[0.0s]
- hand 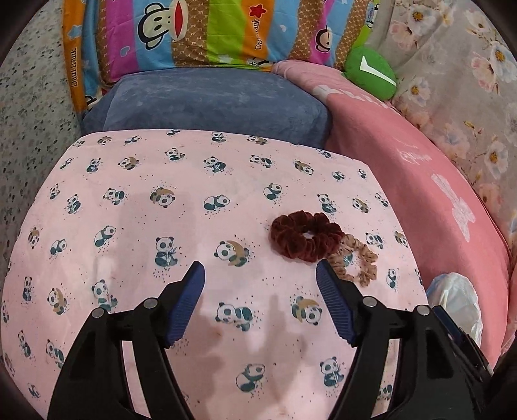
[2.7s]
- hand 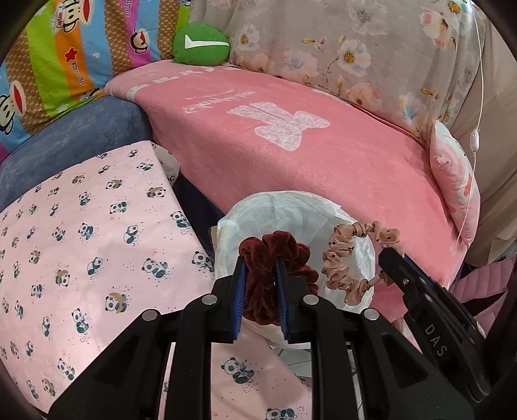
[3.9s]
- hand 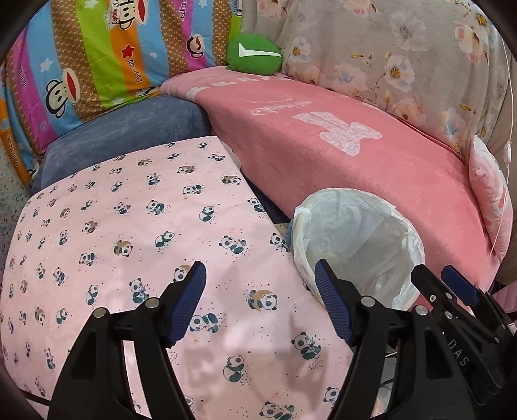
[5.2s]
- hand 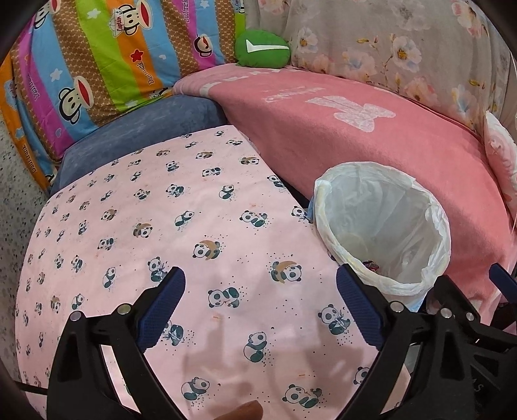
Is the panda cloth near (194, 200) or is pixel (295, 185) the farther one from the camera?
Pixel (295, 185).
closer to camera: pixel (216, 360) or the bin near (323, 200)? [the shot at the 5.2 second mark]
Pixel (216, 360).
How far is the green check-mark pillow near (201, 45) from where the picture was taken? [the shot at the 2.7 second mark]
Roughly 32.3 in.
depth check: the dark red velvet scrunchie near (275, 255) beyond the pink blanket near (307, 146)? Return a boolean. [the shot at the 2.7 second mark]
False
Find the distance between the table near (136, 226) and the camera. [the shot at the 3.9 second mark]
Roughly 11.0 in.
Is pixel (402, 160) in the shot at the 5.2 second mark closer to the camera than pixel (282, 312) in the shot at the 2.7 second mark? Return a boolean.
False
